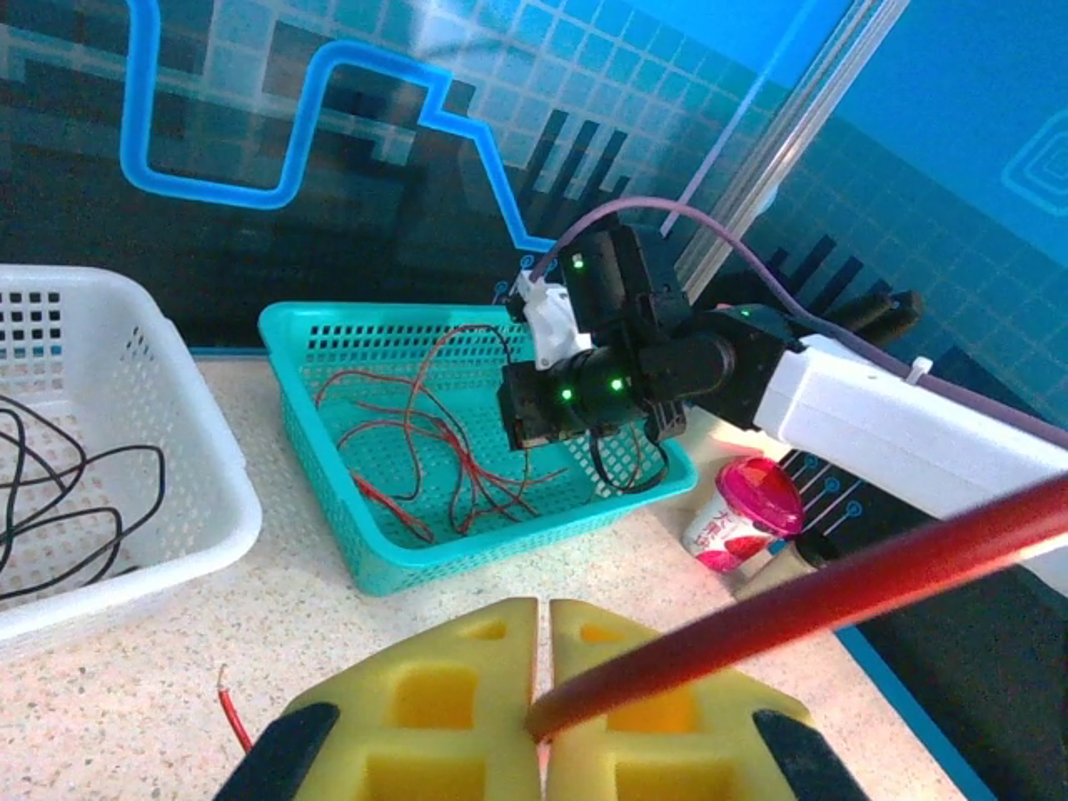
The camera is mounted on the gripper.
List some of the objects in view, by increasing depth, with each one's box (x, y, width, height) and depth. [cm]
- white plastic basket: [0, 265, 262, 394]; 47.0 cm
- teal plastic basket: [259, 302, 439, 294]; 55.5 cm
- pink lidded cup: [683, 457, 121, 115]; 63.0 cm

